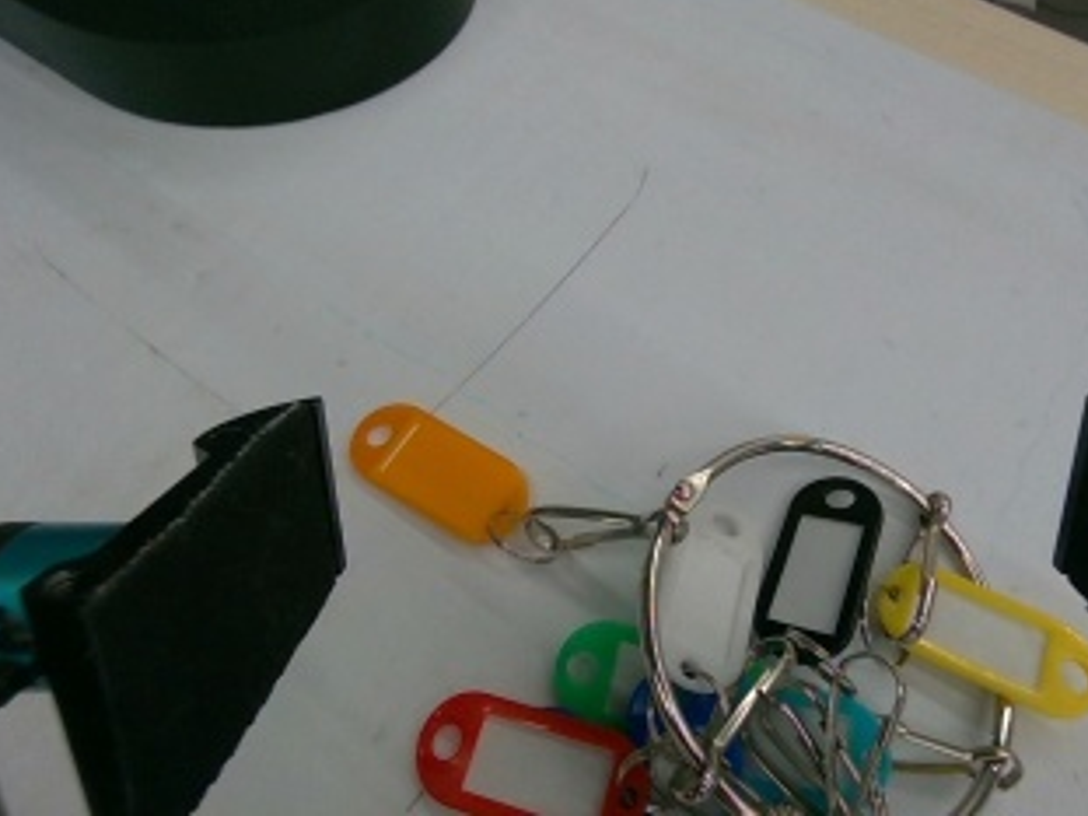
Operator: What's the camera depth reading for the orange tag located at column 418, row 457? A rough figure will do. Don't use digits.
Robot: Eighteen centimetres
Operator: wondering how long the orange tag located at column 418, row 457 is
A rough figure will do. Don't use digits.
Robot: Five centimetres
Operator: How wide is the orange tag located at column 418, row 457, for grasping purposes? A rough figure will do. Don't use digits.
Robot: Two centimetres
